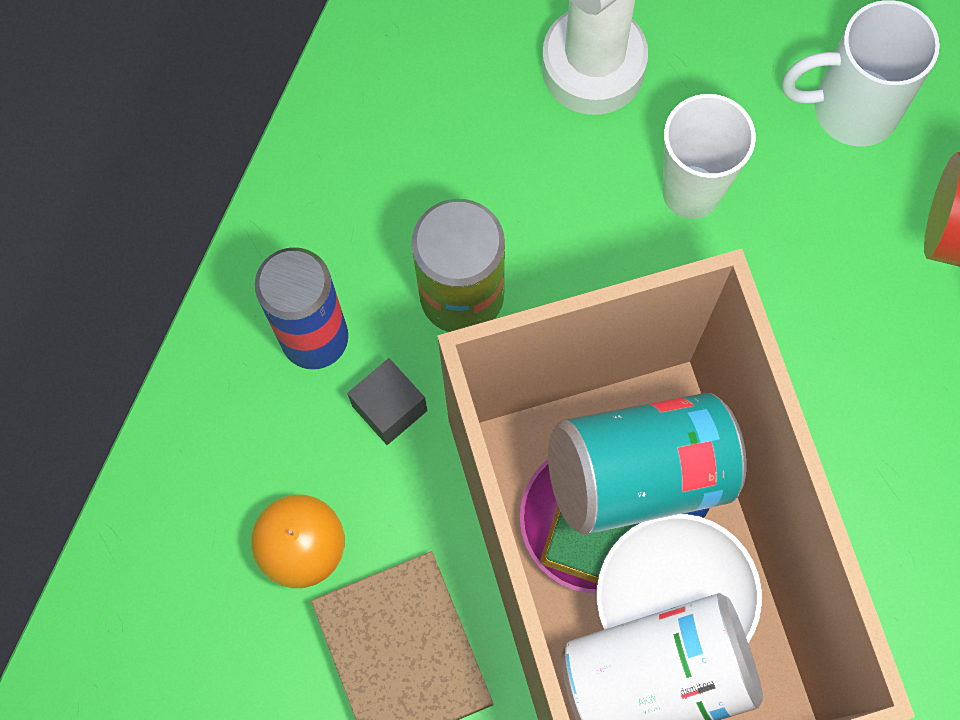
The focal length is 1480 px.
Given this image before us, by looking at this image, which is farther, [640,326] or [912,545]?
[912,545]

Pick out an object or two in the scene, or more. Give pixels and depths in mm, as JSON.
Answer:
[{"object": "mug", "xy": [881, 53], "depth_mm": 1174}]

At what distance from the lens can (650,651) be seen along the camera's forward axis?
90.3 centimetres

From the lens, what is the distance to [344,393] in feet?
3.728

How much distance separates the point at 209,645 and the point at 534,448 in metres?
0.281

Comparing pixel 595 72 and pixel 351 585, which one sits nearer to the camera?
pixel 351 585

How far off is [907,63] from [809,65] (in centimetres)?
9.8

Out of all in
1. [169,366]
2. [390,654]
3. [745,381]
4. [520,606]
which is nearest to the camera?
[520,606]

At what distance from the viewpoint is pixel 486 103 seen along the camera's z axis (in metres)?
1.204

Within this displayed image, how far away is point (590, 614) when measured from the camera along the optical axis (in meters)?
1.084

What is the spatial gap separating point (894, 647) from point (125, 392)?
1117 millimetres

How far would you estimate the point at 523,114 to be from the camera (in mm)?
1201

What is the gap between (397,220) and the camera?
1176 mm

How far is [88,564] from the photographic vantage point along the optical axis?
3.614ft

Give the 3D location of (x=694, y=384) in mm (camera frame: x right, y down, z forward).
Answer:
(164, 19, 1132)

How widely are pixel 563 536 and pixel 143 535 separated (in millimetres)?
322

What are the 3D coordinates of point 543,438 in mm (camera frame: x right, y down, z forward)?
(48, 60, 1122)

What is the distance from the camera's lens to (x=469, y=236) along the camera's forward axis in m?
1.041
